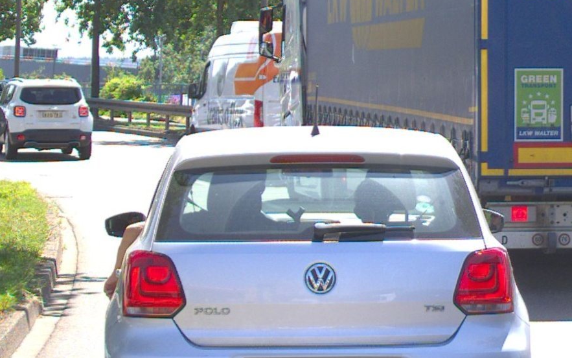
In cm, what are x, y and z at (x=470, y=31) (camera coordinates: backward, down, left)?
(-1900, -126, -158)

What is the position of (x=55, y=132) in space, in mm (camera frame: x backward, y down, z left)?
(-46218, -951, 4764)

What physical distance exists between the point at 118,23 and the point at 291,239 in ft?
203

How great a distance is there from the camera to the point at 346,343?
27.1 feet

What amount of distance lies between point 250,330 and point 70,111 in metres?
38.6

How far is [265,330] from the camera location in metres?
8.12

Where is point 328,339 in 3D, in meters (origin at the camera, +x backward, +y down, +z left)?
(-8.09, 0.58, -0.15)

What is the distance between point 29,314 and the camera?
533 inches

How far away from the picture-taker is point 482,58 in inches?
713

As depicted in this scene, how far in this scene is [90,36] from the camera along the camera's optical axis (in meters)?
70.8

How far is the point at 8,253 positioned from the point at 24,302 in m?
4.99

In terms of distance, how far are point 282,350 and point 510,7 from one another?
31.9 ft

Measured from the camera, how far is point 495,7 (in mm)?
17325

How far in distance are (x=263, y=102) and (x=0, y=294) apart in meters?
24.9

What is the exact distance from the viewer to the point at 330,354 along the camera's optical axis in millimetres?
8089

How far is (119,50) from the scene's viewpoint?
70964 mm

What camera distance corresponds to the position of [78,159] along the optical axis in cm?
4471
